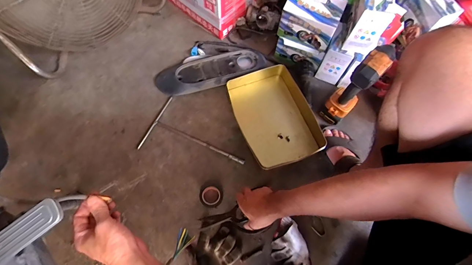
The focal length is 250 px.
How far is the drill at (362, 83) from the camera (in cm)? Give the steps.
Endpoints: (393, 45), (324, 120)
True size ≈ 28.4 cm
Apparent size = √((393 - 324)² + (120 - 45)²) = 102 px
Distance = focal length · true size / apparent size = 250 · 28.4 / 102 = 69.6 cm
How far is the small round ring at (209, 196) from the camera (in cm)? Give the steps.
Endpoints: (211, 182), (211, 207)
True size ≈ 6.8 cm
Apparent size = 207 - 182 = 25 px
Distance = focal length · true size / apparent size = 250 · 6.8 / 25 = 68.0 cm
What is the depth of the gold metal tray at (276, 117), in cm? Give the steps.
Endpoints: (255, 71), (294, 161)
True size ≈ 30.2 cm
Apparent size = √((294 - 255)² + (161 - 71)²) = 98 px
Distance = focal length · true size / apparent size = 250 · 30.2 / 98 = 77.0 cm
